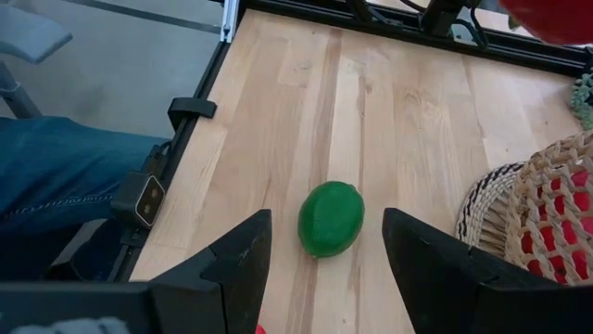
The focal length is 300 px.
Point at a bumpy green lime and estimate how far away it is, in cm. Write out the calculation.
Pixel: (331, 218)
Opposite edges: (331, 181), (331, 256)
Size in pixels = 256 - 181 = 75 px
Physical size ≈ 7.7 cm
Depth = focal length · physical size / size in pixels = 300 · 7.7 / 75 = 30.8 cm
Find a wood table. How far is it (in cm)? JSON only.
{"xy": [372, 121], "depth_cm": 44.5}
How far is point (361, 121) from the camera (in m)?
0.44
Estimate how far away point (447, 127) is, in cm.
45.9
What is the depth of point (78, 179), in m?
0.46
